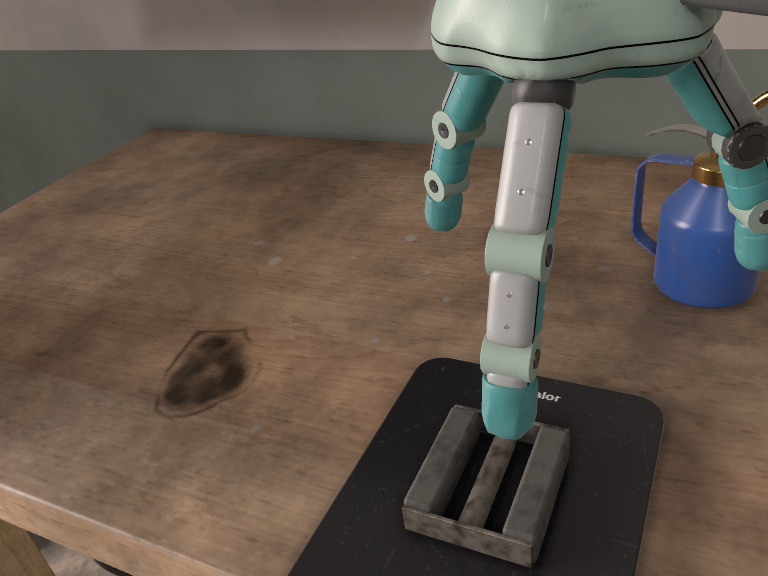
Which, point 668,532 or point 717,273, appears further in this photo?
point 717,273

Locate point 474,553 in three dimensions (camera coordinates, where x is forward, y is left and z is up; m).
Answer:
(0.369, -0.048, -0.142)

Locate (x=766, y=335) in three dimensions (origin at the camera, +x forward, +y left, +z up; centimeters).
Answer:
(51.1, -28.3, -3.5)

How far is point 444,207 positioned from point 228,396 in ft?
0.89

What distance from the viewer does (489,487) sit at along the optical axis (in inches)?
15.10

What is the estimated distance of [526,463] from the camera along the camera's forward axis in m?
0.42

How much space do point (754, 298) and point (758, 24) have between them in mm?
299

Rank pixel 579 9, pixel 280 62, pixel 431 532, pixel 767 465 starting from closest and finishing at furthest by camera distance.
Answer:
pixel 579 9
pixel 431 532
pixel 767 465
pixel 280 62

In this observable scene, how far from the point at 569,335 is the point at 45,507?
0.40m

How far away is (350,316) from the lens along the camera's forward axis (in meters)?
0.60

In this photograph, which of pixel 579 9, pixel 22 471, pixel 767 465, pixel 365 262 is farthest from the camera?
pixel 365 262

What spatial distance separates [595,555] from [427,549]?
88 millimetres

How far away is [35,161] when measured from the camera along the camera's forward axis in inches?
50.26

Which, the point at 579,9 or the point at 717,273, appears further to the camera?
the point at 717,273

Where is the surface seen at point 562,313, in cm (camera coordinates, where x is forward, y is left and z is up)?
(56.4, -14.6, -2.1)

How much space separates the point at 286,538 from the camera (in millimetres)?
414

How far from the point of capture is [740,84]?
0.807ft

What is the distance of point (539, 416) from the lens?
447mm

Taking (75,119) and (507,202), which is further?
(75,119)

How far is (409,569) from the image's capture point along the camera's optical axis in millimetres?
366

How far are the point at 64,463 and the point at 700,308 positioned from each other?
49.3cm

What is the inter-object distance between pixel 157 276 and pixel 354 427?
0.32 m

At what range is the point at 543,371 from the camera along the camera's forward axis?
508mm
